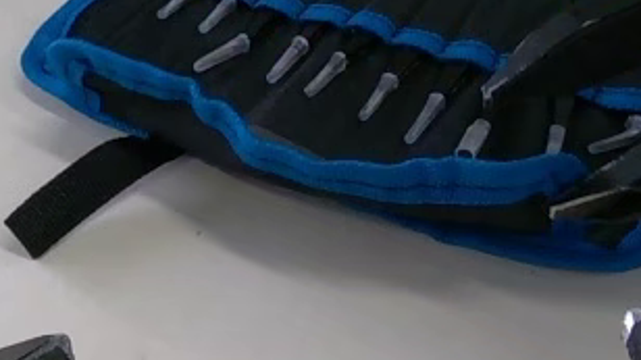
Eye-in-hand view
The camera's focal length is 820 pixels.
Operator: To pick up the thin black strap, how wide is it across?
(1) 2.7 cm
(2) 1.5 cm
Robot: (2)
Operator: Work out how far the thin black strap is from the camera's viewpoint.
(1) 40.2 cm
(2) 23.3 cm
Robot: (2)
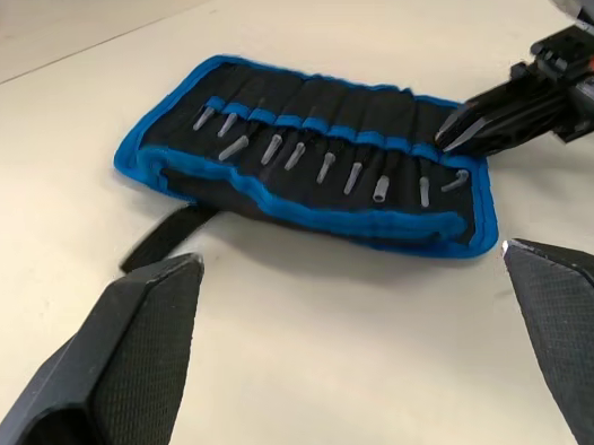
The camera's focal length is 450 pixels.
Operator: Work out how far the thin black strap is from the camera's viewpoint.
(1) 40.1 cm
(2) 22.5 cm
Robot: (2)
